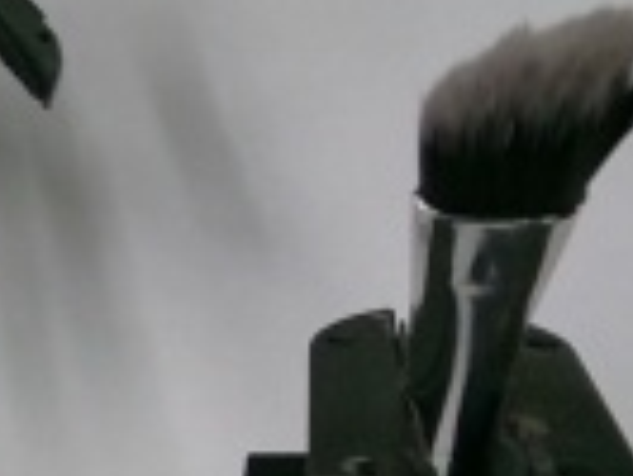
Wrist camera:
Input: Determine the distance from the point at <168, 345> to the brush at <535, 111>. Reply in plain English.
Output: My estimate is 11.0 inches.
Input: What's the camera's distance to the point at <168, 345>? Reply in plain English.
Output: 13.2 inches, roughly.
Input: Estimate depth: the brush at <535, 111>. Reply in plain English.
Output: Its depth is about 2.7 inches.
